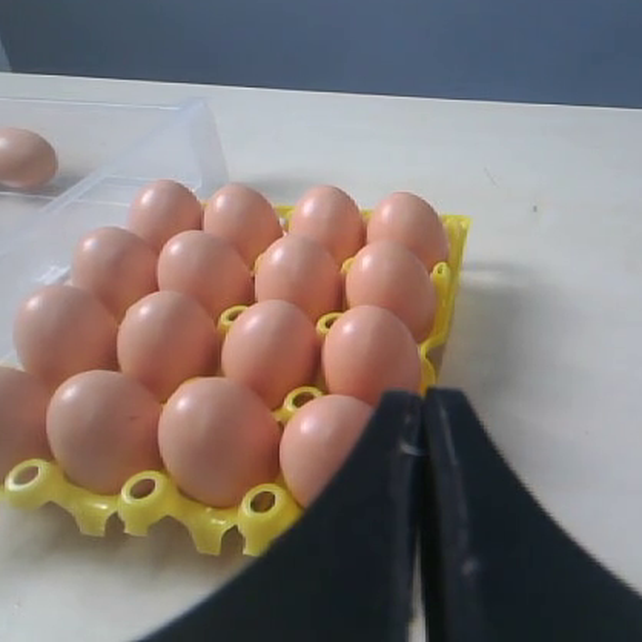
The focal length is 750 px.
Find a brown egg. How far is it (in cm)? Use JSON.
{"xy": [217, 433], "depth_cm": 26.4}
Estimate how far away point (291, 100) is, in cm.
65.6
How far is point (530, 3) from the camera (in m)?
0.89
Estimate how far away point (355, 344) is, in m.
0.29
